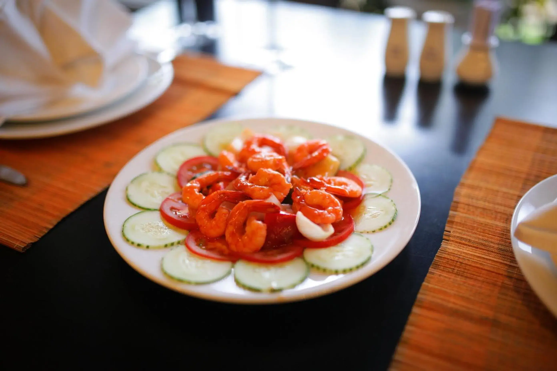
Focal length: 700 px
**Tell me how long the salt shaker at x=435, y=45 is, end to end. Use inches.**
3.2

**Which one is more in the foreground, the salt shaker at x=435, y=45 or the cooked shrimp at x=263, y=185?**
cooked shrimp

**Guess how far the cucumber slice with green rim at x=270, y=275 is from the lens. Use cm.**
46.0

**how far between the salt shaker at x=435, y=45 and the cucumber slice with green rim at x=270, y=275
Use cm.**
43.2

